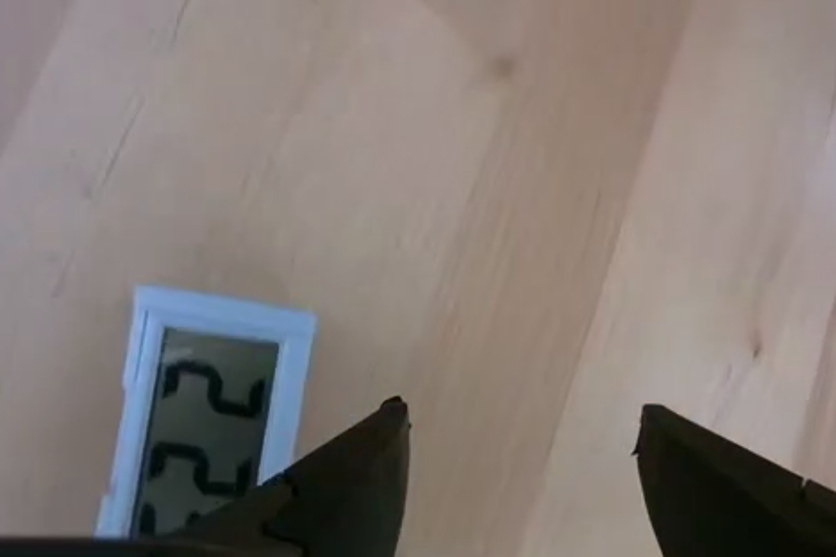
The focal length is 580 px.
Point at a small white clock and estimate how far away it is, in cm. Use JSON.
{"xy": [218, 354], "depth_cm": 11.7}
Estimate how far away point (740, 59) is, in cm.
18.8
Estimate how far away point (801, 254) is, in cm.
19.9
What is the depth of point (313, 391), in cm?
13.7
